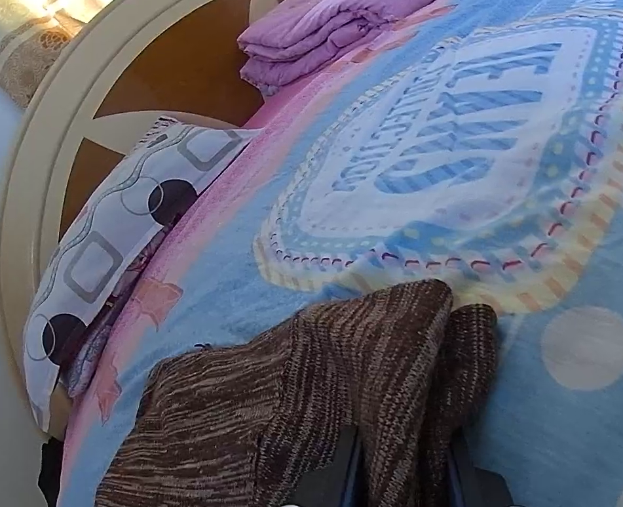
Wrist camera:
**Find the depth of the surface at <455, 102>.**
0.261 m

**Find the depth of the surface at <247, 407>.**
0.135 m

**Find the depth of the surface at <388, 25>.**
0.654 m

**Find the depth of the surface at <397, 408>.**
0.089 m

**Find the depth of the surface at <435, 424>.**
0.091 m

